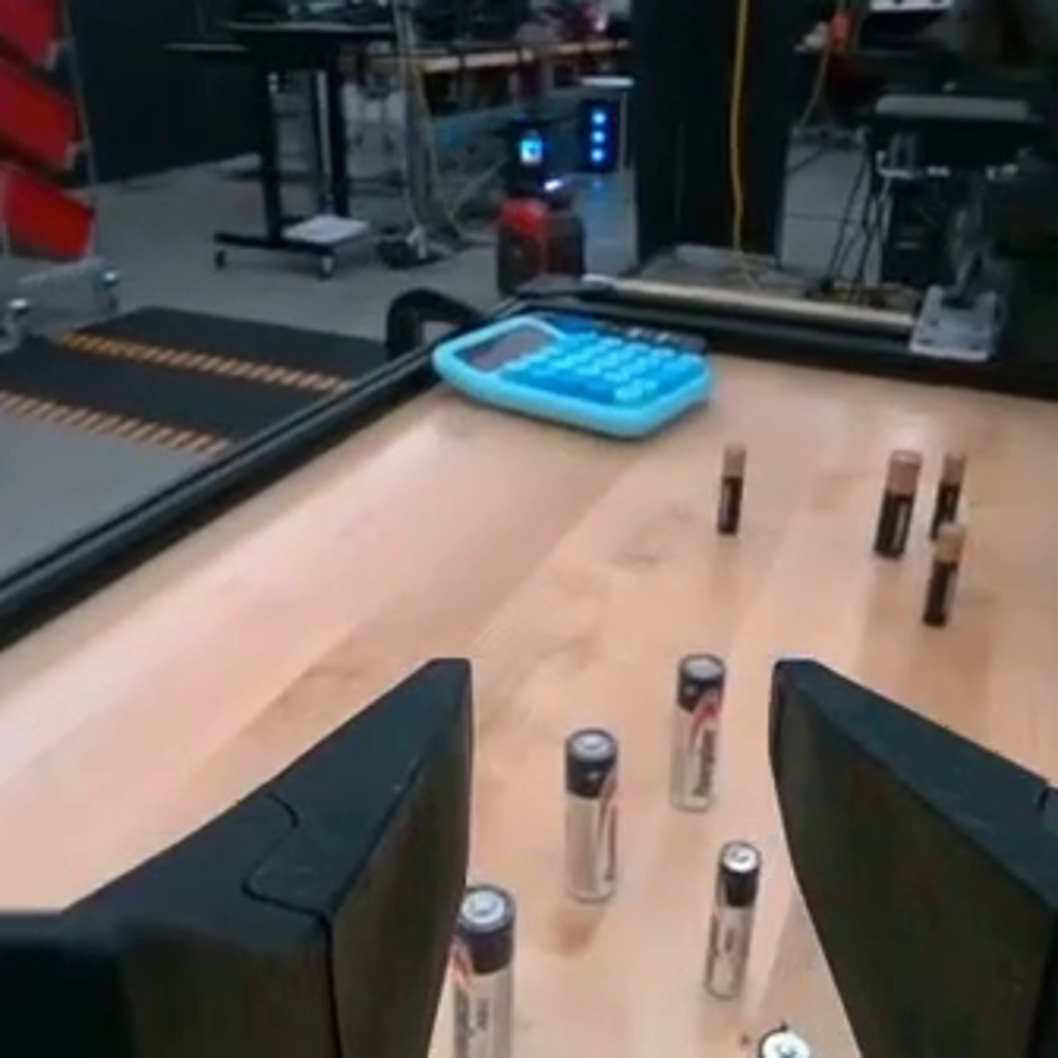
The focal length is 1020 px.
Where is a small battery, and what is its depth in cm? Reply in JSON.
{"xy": [700, 681], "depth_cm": 30.0}
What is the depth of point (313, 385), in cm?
313.5
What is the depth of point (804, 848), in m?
0.10
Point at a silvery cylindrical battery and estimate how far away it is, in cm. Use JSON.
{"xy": [593, 747], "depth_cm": 26.8}
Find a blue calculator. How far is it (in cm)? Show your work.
Location: (599, 376)
Edge pixels: (436, 351), (706, 395)
Size in pixels = sqrt((706 - 436)^2 + (395 - 351)^2) = 274 px
Real size: about 17.1 cm
Distance = focal length * real size / size in pixels = 1020 * 17.1 / 274 = 63.7 cm
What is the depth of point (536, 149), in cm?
541.2
